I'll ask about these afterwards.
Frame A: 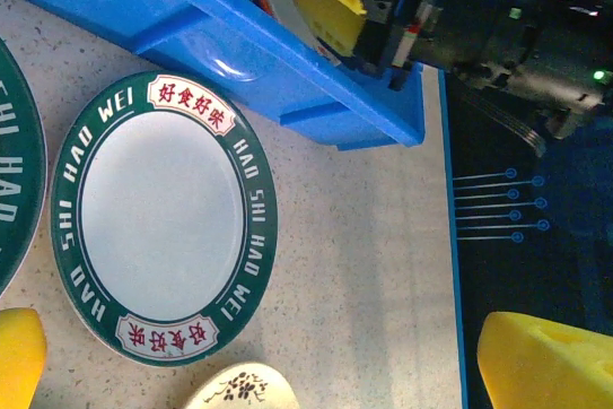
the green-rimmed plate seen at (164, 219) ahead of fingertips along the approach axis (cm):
16.6
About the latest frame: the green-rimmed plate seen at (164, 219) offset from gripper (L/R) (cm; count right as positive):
-6.1
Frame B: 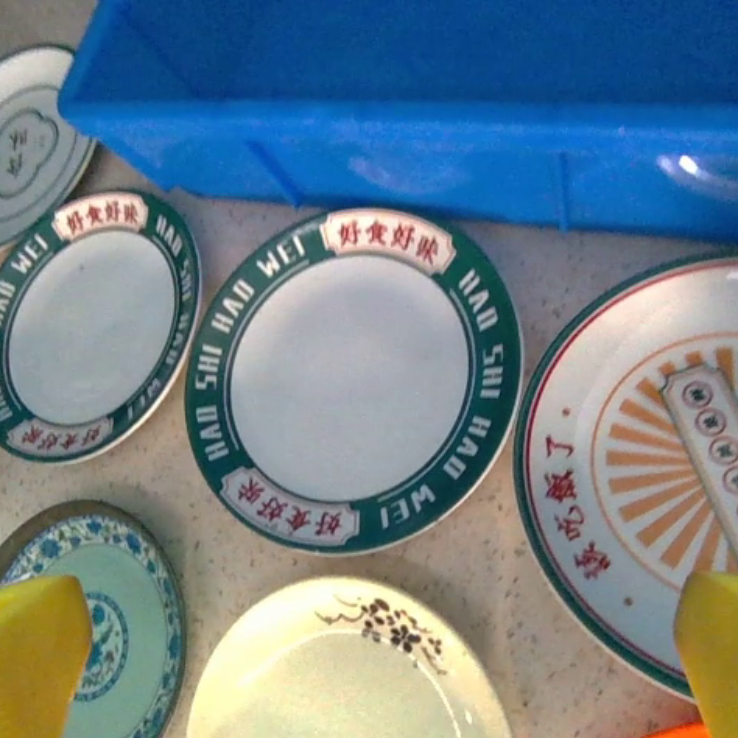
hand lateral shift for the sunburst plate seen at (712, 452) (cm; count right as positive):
+13.9
